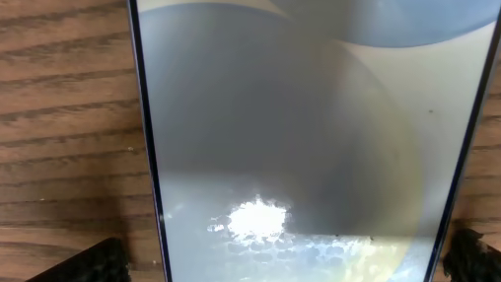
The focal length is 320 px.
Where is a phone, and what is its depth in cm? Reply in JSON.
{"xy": [314, 64], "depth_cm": 6.8}
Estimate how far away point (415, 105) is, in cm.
7.1
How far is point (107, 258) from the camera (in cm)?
8.6
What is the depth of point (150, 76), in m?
0.07
